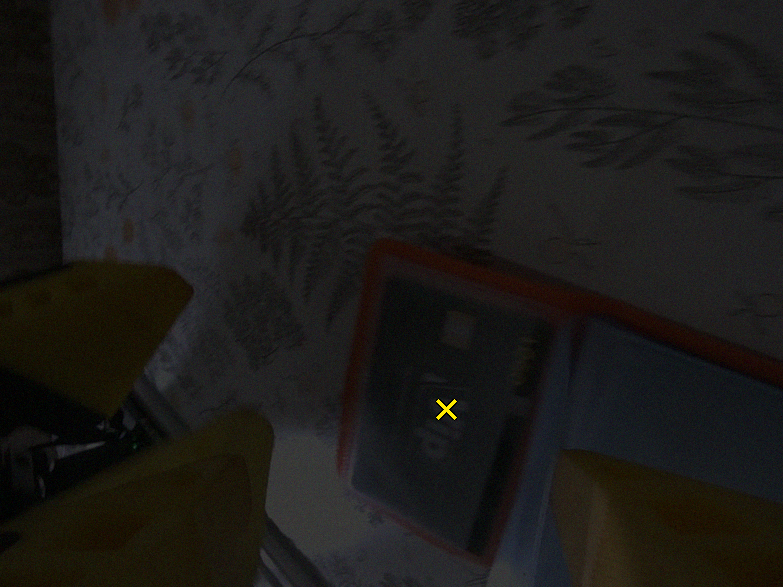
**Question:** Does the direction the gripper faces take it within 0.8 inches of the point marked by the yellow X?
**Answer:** No

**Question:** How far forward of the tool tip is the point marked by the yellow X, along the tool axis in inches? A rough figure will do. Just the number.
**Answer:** 2

